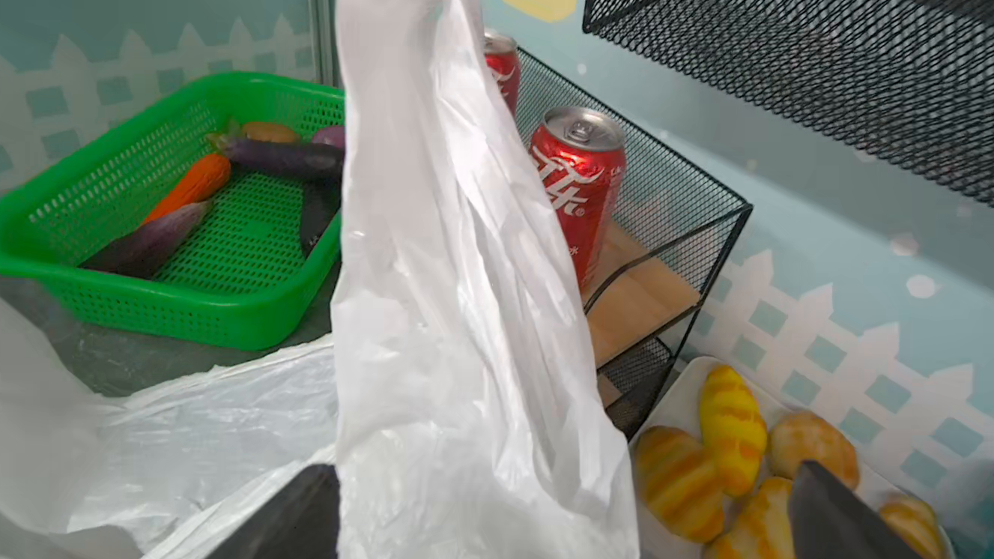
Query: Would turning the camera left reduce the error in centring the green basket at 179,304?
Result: Yes.
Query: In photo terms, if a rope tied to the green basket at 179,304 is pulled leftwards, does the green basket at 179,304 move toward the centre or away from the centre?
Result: Away from the centre.
